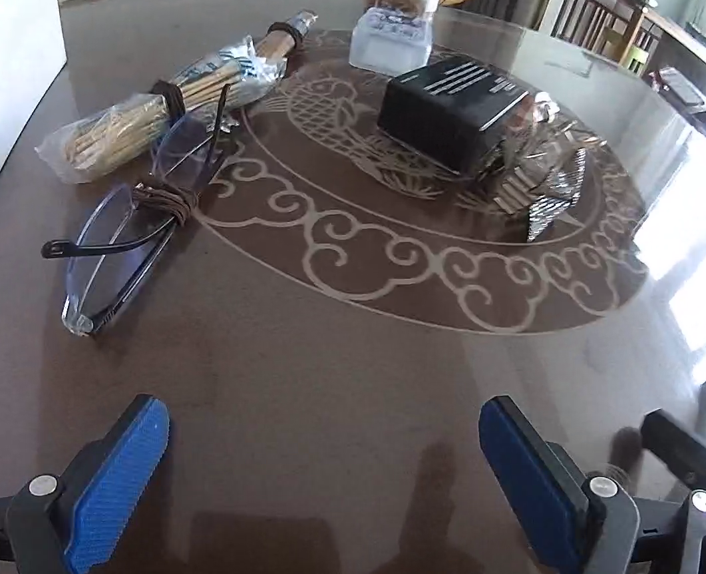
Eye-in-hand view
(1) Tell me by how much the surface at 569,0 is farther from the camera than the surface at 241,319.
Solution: 155.1 centimeters
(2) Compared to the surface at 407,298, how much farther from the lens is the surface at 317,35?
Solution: 16.1 centimeters
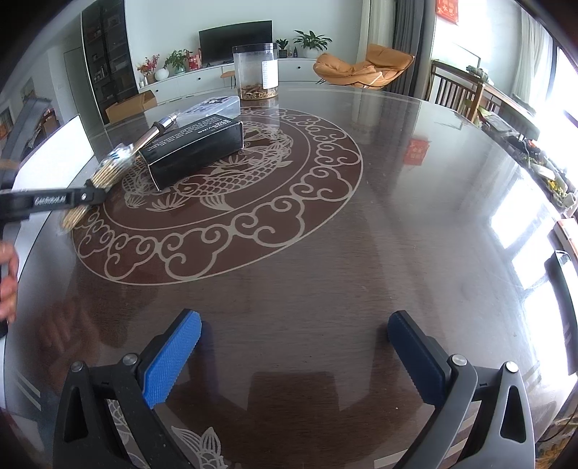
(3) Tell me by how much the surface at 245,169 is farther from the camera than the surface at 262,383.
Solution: 10.5 centimeters
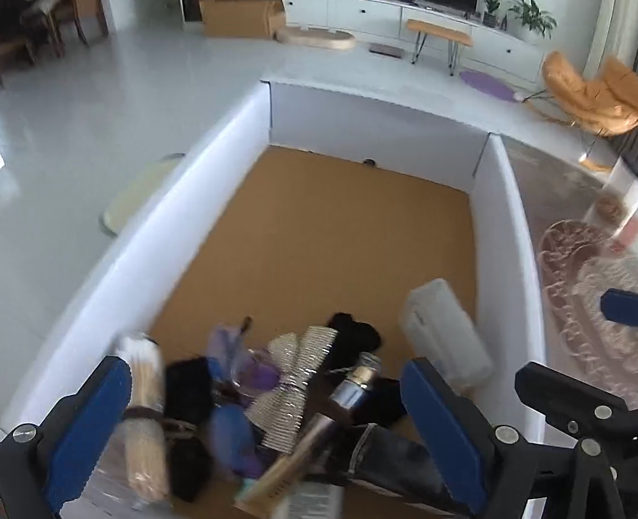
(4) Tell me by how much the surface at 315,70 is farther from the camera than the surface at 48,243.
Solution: 97.7 centimeters
